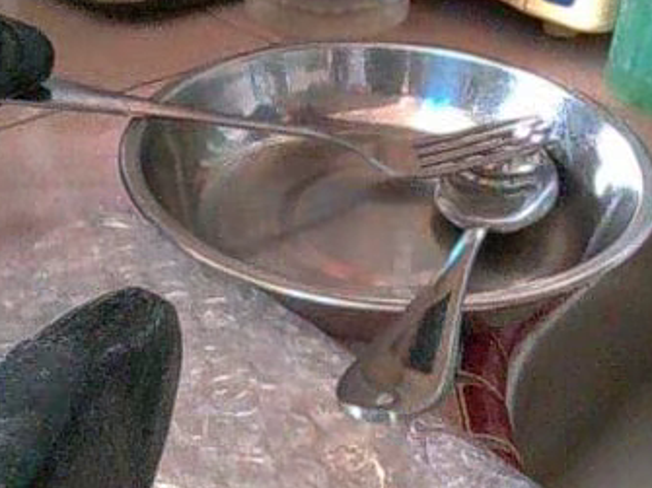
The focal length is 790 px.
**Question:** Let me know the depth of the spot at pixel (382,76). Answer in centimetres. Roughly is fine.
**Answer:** Roughly 31cm from the viewpoint.

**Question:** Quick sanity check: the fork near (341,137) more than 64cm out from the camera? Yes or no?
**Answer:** No.

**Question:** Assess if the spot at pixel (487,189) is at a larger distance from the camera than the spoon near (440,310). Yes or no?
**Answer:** Yes.

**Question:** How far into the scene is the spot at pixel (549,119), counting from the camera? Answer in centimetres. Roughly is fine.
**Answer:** Somewhere near 28cm.

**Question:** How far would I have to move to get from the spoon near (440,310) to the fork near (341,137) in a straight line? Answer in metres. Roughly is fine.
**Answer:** 0.13m

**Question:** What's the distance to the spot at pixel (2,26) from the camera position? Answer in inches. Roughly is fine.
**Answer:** 9in.

